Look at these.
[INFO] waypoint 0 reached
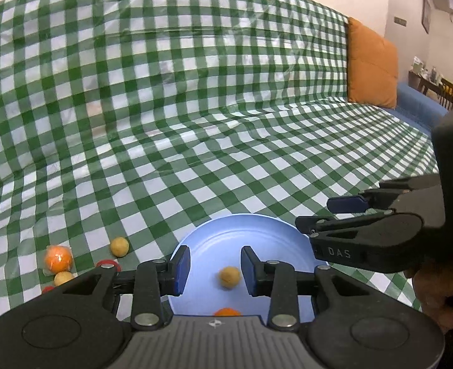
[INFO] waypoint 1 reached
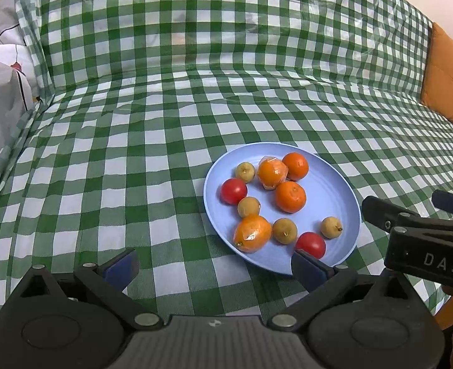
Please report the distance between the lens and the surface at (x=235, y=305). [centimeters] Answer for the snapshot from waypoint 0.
Depth: 24.3 centimetres.

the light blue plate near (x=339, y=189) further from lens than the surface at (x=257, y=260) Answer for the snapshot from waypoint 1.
Yep

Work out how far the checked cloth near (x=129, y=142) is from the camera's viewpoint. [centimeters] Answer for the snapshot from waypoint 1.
Looks like 34.4 centimetres.

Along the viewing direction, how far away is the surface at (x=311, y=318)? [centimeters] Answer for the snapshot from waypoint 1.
About 5.9 centimetres.

